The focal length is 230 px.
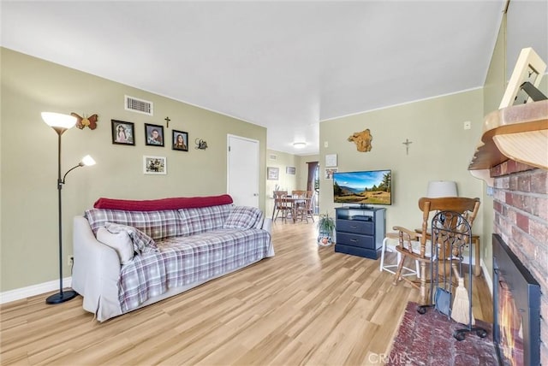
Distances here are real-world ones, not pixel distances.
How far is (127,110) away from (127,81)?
1.14 ft

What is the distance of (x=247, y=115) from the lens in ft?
13.9

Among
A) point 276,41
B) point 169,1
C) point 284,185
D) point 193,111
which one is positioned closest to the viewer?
point 169,1

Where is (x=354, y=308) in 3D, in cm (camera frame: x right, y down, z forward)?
(70, 108, 202)

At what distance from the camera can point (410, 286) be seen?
2.44m

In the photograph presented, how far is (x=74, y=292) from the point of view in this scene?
235 centimetres

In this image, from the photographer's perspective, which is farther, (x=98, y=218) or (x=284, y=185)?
(x=284, y=185)

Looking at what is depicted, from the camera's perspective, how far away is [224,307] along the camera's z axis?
2.06m

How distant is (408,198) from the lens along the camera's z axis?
140 inches

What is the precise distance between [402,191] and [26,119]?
15.3 ft

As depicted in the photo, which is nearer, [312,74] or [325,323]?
[325,323]

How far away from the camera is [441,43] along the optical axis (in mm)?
2062

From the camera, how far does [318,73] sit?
8.70 ft

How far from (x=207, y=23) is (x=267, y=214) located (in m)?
6.45

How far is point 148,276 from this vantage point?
81.5 inches

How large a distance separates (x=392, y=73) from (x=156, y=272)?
3211mm

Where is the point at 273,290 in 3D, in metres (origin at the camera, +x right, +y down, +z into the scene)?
(0.00, 1.09, 2.37)

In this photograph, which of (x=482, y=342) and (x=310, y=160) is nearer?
(x=482, y=342)

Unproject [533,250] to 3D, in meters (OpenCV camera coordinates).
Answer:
(0.87, 0.23, 0.79)

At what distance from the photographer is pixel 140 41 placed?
207 centimetres

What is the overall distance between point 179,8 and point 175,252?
2062 mm

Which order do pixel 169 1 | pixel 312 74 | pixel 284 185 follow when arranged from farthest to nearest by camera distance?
pixel 284 185
pixel 312 74
pixel 169 1

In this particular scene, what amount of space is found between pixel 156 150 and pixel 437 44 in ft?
11.2
